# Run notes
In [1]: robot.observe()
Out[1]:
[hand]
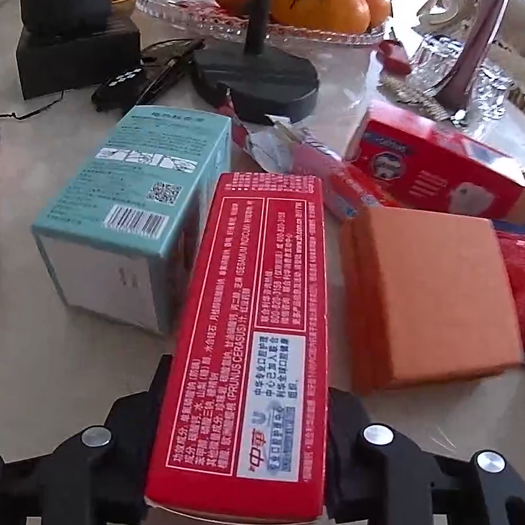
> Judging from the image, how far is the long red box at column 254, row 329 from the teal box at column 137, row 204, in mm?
55 mm.
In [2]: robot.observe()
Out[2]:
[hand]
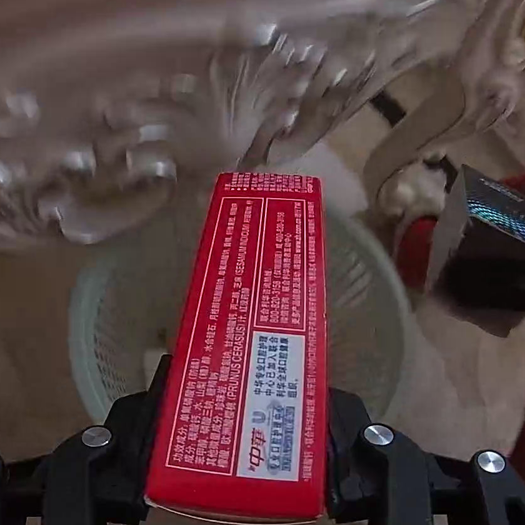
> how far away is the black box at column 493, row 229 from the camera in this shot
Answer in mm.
96 mm.
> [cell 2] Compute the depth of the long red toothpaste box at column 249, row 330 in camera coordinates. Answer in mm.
85 mm.
